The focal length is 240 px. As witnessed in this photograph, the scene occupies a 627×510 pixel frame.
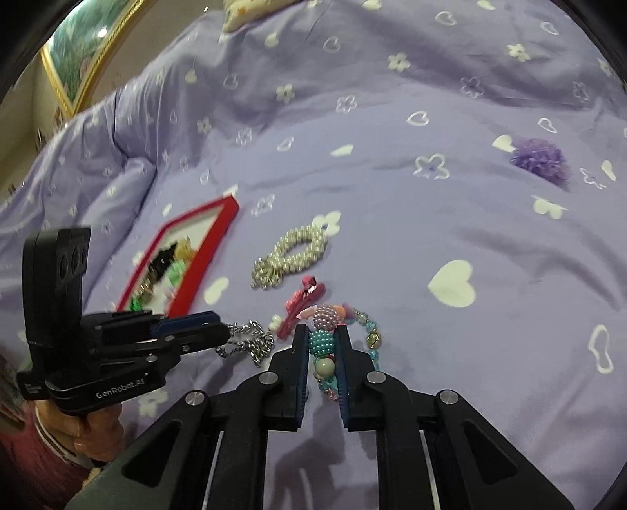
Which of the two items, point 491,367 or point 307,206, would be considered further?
point 307,206

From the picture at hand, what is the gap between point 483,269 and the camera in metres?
0.15

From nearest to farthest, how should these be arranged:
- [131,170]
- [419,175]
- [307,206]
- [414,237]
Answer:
[414,237]
[419,175]
[307,206]
[131,170]

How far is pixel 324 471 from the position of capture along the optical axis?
10.6cm

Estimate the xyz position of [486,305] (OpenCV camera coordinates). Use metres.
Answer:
(0.118, 0.026, 0.138)

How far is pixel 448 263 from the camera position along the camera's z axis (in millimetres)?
170

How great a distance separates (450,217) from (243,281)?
22.1 cm

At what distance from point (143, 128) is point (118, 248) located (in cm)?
41.3

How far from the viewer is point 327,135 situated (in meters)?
0.37

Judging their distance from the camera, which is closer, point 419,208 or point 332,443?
point 332,443

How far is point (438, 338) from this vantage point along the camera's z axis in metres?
0.14

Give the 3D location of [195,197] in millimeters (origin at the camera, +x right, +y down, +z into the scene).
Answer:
(-292, -168, 500)

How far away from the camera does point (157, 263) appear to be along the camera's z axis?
1.206ft

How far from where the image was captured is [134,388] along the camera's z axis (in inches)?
3.58

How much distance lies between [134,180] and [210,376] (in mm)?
798

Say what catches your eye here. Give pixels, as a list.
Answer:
- chain [251,341]
- colourful beaded bracelet [325,341]

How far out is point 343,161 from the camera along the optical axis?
0.31 meters

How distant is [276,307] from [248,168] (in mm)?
345
